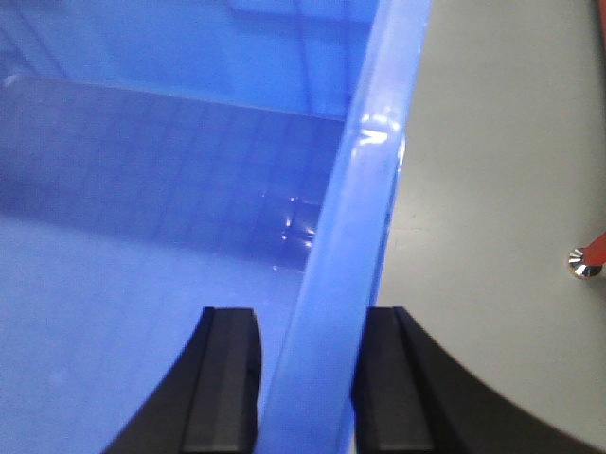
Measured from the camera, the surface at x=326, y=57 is 27 cm away.
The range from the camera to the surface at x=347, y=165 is 15 cm.
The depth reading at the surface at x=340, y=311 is 12 cm.
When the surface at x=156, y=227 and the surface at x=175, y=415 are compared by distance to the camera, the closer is the surface at x=175, y=415.
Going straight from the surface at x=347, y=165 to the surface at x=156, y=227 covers 18 cm.
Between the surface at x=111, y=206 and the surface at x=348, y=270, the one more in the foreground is the surface at x=348, y=270.
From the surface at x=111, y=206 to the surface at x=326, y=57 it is 17 cm.
